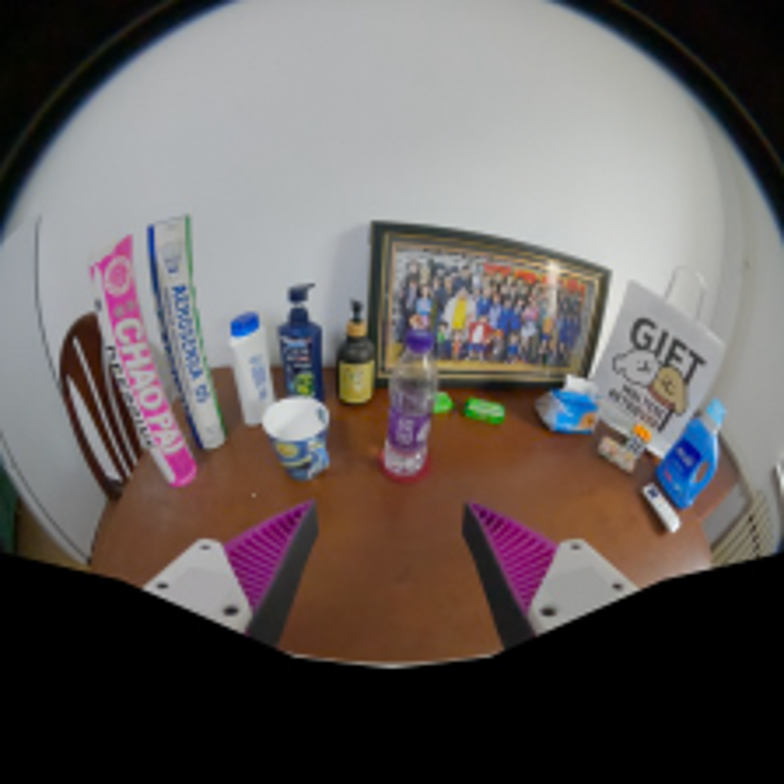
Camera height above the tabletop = 38.6 centimeters
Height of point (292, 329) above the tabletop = 17.0 centimeters
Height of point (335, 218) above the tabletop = 34.5 centimeters
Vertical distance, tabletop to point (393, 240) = 31.1 centimeters
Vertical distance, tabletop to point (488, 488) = 0.0 centimeters
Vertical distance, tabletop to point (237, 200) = 40.1 centimeters
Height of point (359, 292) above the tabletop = 18.5 centimeters
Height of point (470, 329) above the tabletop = 14.0 centimeters
